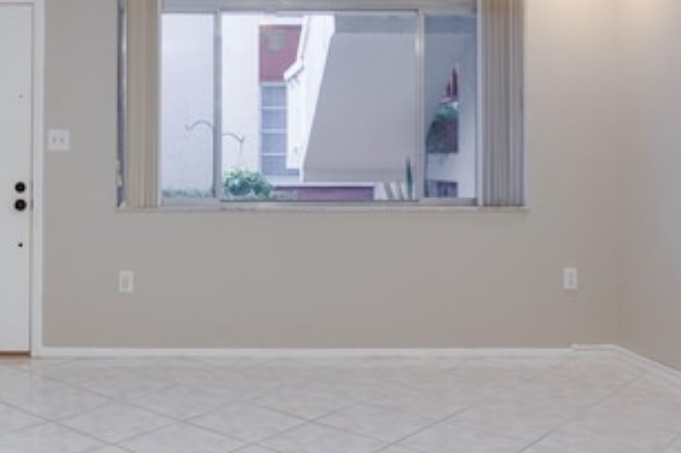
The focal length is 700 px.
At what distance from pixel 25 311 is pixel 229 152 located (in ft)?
4.82

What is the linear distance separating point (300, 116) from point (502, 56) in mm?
1173

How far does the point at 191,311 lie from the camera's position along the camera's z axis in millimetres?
3922

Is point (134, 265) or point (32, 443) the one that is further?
point (134, 265)

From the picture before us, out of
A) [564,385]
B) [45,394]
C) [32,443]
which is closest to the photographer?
[32,443]

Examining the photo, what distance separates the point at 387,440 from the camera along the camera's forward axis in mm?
2890

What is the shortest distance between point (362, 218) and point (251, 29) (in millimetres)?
1272

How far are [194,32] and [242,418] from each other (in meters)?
2.18

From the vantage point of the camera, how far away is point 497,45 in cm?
413

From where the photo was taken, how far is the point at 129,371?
11.8 feet

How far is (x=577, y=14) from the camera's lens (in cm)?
425

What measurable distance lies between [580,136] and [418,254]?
44.9 inches

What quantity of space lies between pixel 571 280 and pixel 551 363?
0.48 meters

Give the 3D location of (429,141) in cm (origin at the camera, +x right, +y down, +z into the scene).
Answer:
(49, -51, 425)

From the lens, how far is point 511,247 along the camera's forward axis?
4.26 metres

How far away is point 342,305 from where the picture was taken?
409 cm

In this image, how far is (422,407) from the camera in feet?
10.9

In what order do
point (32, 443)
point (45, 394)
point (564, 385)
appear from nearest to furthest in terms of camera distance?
point (32, 443)
point (45, 394)
point (564, 385)

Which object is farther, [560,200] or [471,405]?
[560,200]

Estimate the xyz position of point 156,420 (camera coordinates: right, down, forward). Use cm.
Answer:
(-78, 82, 293)

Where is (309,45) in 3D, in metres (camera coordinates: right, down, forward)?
(-0.19, -1.08, 4.13)

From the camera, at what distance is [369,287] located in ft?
13.5

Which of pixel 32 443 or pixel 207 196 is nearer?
pixel 32 443
